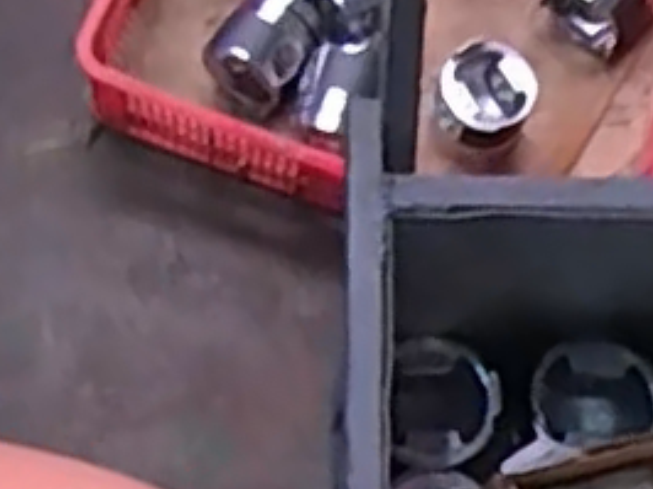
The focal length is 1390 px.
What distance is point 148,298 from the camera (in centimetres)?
145.1

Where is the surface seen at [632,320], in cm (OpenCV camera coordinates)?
(22.3, 5.5, 104.0)

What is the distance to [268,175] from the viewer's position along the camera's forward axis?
4.824ft

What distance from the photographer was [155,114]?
4.749 feet

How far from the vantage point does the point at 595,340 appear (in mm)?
1059

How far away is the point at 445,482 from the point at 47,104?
70.4 cm

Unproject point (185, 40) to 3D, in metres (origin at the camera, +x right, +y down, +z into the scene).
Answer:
(-0.161, -0.233, 1.566)

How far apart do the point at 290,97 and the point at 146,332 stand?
304 millimetres

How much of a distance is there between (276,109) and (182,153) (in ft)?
0.37

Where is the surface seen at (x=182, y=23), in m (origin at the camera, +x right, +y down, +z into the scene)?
(-0.164, -0.253, 1.569)

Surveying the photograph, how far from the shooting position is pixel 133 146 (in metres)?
1.49

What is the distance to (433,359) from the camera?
3.386ft

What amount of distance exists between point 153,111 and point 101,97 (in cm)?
5.7

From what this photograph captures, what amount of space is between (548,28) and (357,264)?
2.814 ft

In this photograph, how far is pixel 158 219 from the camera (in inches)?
58.06

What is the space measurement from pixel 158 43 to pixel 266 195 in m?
0.25

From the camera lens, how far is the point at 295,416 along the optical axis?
145.6cm

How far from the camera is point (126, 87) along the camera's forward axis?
1.40 m
